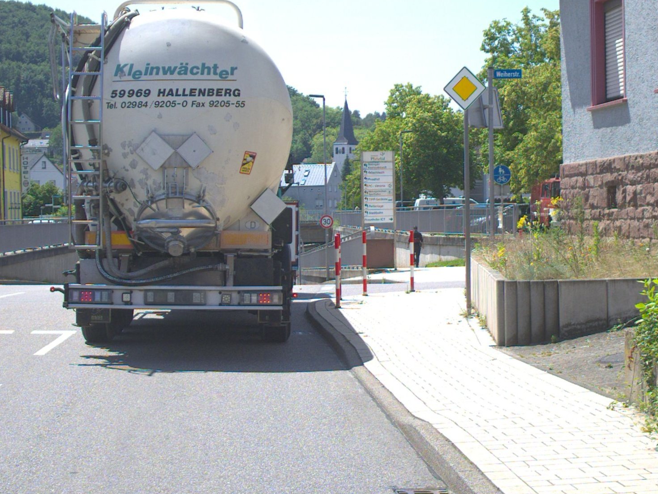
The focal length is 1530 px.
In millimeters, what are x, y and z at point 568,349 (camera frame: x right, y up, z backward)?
(2344, -995, -15011)

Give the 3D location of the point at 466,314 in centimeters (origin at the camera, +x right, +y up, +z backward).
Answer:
(186, -90, -2084)

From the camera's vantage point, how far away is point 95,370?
15.6 metres

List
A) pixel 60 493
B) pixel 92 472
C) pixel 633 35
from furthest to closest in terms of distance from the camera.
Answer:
pixel 633 35 → pixel 92 472 → pixel 60 493

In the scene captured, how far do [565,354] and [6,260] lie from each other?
40339mm

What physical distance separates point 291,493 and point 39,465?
1793mm

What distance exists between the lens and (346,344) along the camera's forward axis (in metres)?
18.2

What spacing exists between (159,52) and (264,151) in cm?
149

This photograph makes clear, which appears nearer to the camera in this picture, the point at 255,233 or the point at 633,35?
the point at 255,233

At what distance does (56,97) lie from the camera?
15899 millimetres

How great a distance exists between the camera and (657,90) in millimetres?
20174

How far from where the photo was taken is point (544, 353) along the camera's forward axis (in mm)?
15136

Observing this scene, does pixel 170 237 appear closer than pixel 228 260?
Yes

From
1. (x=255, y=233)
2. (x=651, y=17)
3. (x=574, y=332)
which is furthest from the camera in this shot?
(x=651, y=17)

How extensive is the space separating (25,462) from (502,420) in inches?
127

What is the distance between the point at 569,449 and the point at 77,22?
28.8 feet

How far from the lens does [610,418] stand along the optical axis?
1035cm

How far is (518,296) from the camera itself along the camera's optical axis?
15.6 meters

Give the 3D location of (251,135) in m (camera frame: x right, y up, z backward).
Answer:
(-0.81, 1.16, -16.05)

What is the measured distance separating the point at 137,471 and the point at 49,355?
7.90 metres

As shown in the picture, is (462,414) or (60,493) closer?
(60,493)

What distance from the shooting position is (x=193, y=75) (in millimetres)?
15904

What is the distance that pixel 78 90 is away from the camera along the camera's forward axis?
16.2 m
